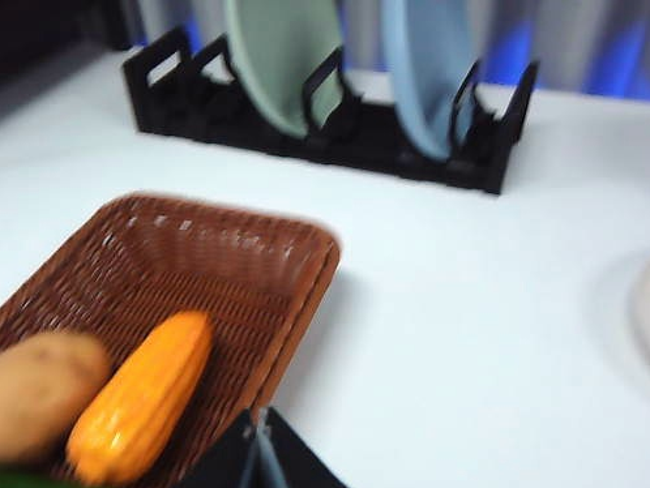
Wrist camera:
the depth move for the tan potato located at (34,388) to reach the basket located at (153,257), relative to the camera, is farther
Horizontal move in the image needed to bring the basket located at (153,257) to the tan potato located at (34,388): left.
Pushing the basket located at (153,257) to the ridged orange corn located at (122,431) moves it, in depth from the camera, closer
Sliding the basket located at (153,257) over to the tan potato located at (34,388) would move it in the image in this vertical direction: down.
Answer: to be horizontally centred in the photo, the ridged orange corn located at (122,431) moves right.
